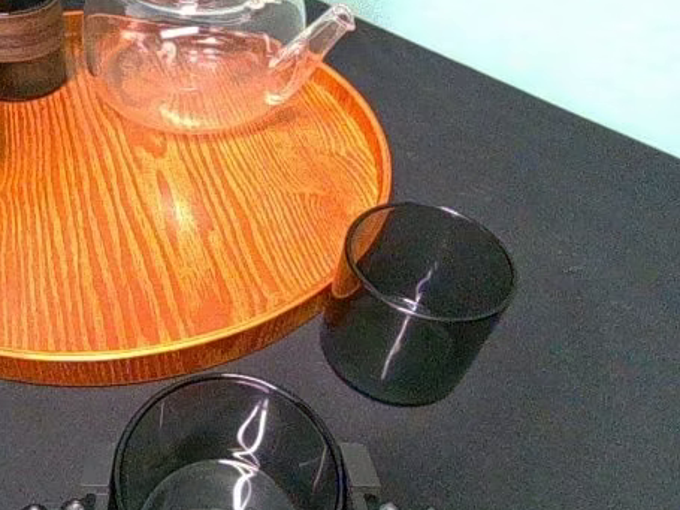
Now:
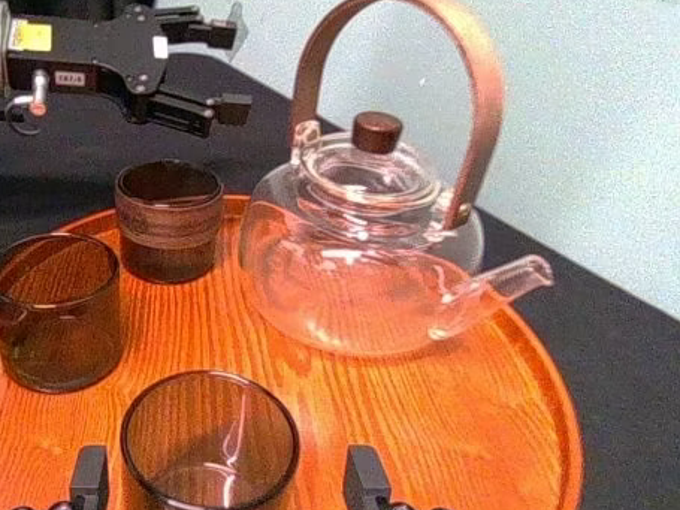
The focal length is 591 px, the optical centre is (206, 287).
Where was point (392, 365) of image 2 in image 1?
[239, 137]
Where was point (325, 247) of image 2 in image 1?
[163, 29]
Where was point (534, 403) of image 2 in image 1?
[359, 148]
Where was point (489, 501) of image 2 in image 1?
[321, 224]
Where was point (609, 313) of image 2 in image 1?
[425, 74]
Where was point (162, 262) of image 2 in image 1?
[13, 79]
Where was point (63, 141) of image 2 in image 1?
out of view
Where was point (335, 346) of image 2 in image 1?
[186, 126]
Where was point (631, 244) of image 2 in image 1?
[442, 11]
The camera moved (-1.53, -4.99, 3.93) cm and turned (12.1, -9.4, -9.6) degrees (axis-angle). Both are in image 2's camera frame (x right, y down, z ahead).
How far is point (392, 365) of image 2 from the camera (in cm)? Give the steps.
Same point in image 1: (239, 137)
Lens distortion: small
With the camera's turn undone = (239, 137) rotated by (-12.1, 9.4, 9.6) degrees = (350, 278)
Disparity in y = 278 − 365 = -87 px
Pixels from centre = 278 − 287 = -9 px
Depth = (focal length × move down − pixels from centre × move ahead) ÷ disparity = (591 × (-4.99) − (-9) × 3.93) ÷ (-87) = (-2949.09 − (-35.37)) ÷ (-87) = -2913.72 ÷ (-87) = 33.5 cm
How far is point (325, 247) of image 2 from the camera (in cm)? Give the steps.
Same point in image 1: (163, 29)
Lens distortion: small
With the camera's turn undone = (163, 29) rotated by (-12.1, 9.4, 9.6) degrees = (291, 170)
Disparity in y = 170 − 247 = -77 px
Pixels from centre = 170 − 287 = -117 px
Depth = (focal length × move down − pixels from centre × move ahead) ÷ disparity = (591 × (-4.99) − (-117) × 3.93) ÷ (-77) = (-2949.09 − (-459.81)) ÷ (-77) = -2489.28 ÷ (-77) = 32.3 cm
